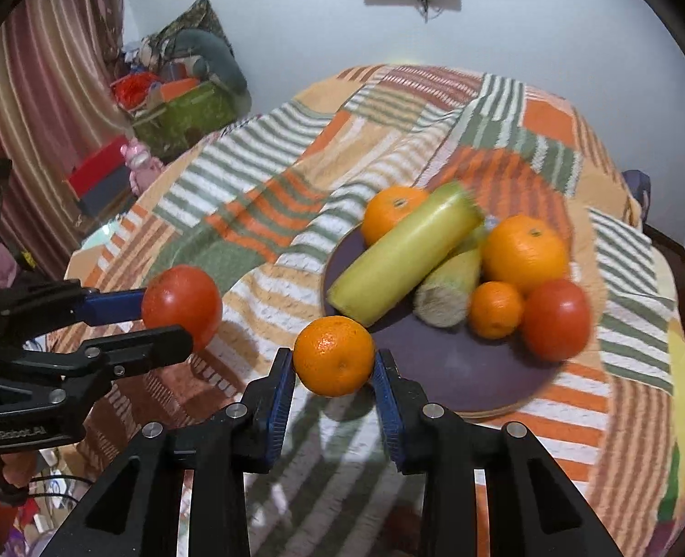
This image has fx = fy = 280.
Prompt: the depth at the dark purple plate located at <458, 375>?
Response: It's about 6 inches away.

Prompt: If you stretched a string from the small mandarin located at <333, 356> straight to the dark purple plate located at <458, 375>, how long would it be?
Response: roughly 4 inches

Prompt: Tell me the distance from the viewpoint to the small mandarin located at <333, 356>.
Response: Depth: 4 inches.

Prompt: what depth is the surface at <360, 263> at
Response: It's about 7 inches away.

Prompt: What's the spatial distance between the surface at <116, 382> and the surface at <427, 203>?
Response: Just about 11 inches.

Prompt: How much is the distance from the surface at <353, 281> to the surface at <357, 76>?
Response: I get 19 inches.

Prompt: closest to cam between the surface at <357, 76> and the surface at <116, 382>?
Response: Closer: the surface at <116, 382>

Prompt: what is distance between the surface at <376, 514> and the surface at <360, 263>
Response: About 6 inches.

